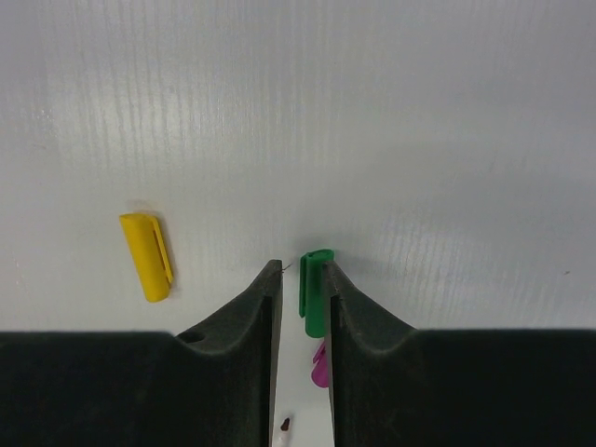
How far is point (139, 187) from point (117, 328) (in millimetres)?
76

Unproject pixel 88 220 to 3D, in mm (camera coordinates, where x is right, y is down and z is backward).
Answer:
(-98, -4, -165)

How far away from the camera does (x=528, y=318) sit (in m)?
0.167

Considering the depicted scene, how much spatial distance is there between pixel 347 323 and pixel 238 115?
9.9 cm

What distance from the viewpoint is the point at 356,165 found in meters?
0.149

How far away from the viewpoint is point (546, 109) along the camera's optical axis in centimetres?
13.8

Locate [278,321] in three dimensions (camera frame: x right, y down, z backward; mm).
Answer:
(-9, 34, -132)

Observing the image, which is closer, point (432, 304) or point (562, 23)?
point (562, 23)

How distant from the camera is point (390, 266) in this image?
0.163 meters

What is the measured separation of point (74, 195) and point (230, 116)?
0.080 metres

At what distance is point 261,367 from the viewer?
3.13 inches

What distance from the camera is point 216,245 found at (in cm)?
16.5

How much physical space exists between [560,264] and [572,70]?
0.259 feet

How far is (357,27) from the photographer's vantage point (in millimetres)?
133

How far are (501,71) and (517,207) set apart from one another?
0.054m

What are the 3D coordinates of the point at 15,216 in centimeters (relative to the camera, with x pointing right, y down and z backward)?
(-13.4, -0.6, -16.7)

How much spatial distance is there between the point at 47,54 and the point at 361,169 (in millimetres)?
133

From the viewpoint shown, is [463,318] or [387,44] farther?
[463,318]

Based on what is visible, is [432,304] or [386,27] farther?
[432,304]

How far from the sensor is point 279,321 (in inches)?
5.19

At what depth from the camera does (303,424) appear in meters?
0.196
